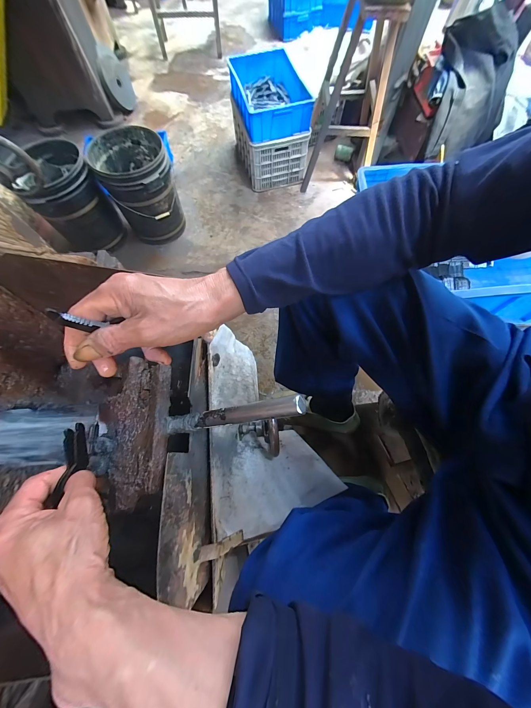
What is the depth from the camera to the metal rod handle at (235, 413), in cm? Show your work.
Opposite edges: (165, 425), (307, 403)
Actual size across the line of sight ≈ 15.4 cm
Apparent size = √((307 - 165)² + (425 - 403)²) = 144 px
Focal length ≈ 250 px
Depth = focal length × actual size / apparent size = 250 × 15.4 / 144 = 26.7 cm
